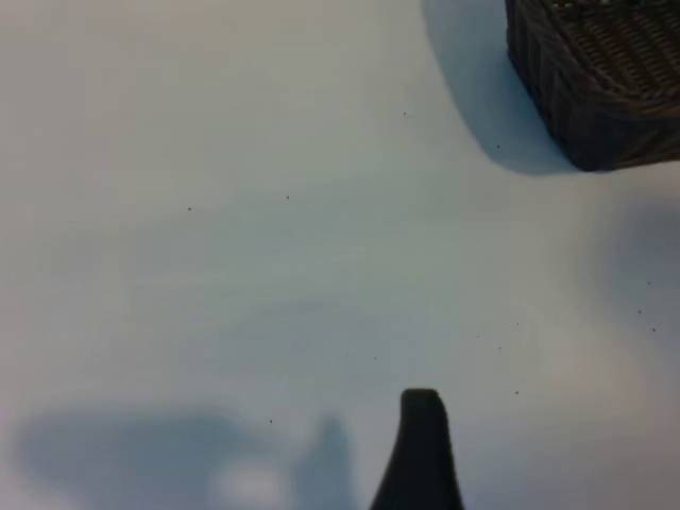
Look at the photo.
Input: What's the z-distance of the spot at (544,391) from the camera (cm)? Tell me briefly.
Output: It's roughly 25 cm from the lens.
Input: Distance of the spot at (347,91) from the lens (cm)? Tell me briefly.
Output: Estimated at 35 cm.
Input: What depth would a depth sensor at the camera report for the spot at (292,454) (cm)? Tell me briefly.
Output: 24 cm.
